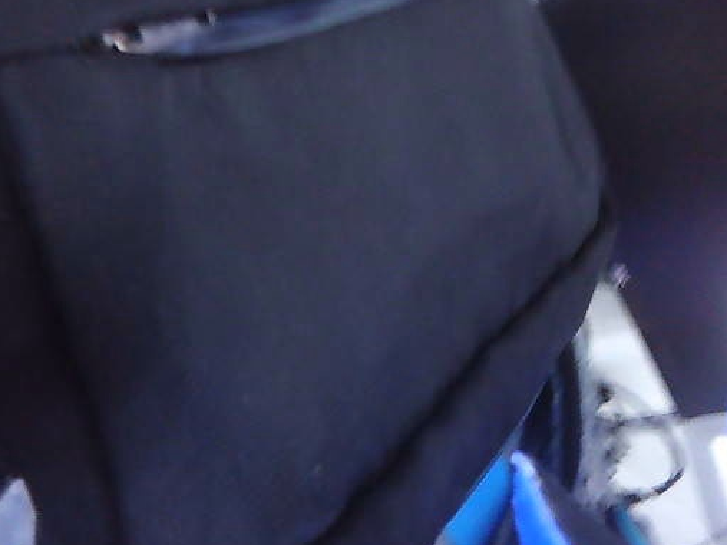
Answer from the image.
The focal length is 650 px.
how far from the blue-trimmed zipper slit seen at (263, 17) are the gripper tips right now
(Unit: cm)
11.2 centimetres
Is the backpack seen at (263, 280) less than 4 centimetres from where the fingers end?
No
